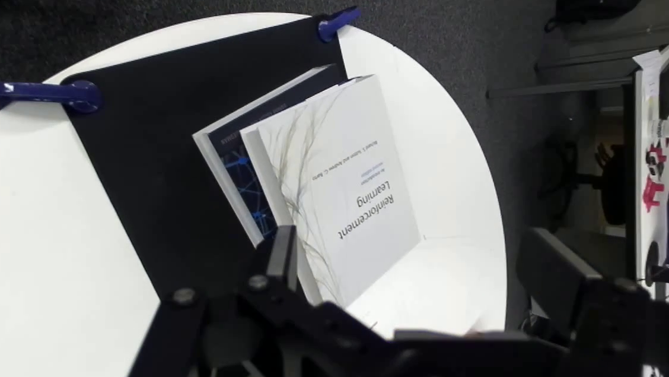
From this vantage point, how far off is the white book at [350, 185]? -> Approximately 46.9 centimetres.
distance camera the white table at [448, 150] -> Approximately 81.8 centimetres.
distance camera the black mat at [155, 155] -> Approximately 43.9 centimetres.
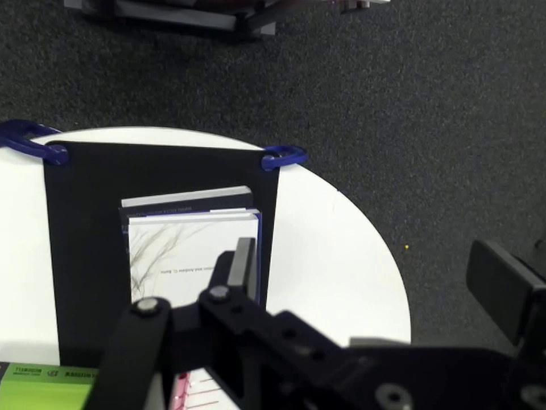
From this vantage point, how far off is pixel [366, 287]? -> Approximately 84.6 centimetres.
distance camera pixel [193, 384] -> Approximately 79.4 centimetres.
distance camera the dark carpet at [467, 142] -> Approximately 169.6 centimetres.
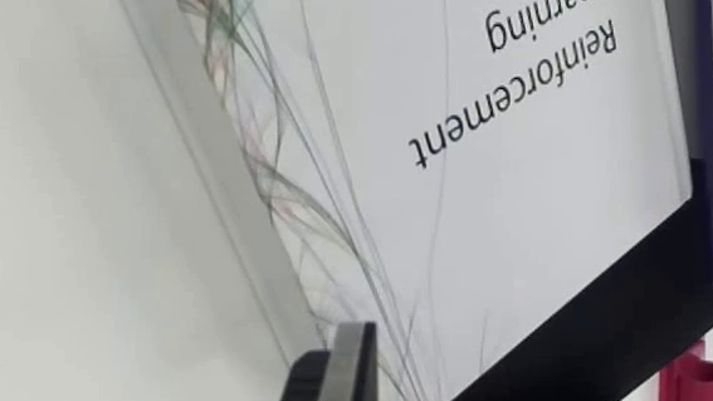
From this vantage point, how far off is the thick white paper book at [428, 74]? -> Approximately 25.7 centimetres.
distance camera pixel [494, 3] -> Approximately 26.8 centimetres.
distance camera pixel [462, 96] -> Approximately 26.6 centimetres.
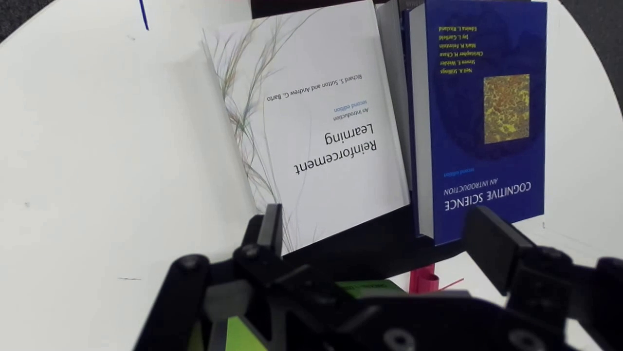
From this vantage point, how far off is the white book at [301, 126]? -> Approximately 34.4 centimetres.
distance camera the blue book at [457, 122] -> Approximately 36.0 centimetres.
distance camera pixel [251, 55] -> Approximately 31.9 centimetres.
